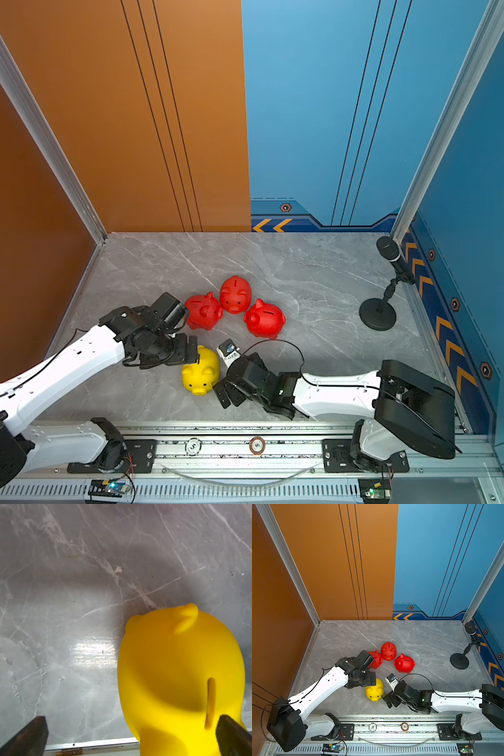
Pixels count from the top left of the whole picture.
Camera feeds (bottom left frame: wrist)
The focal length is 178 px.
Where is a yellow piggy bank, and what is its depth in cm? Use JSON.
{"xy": [178, 683], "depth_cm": 10.5}
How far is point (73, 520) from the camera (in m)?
0.158
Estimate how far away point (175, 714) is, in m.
0.105
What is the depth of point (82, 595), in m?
0.175
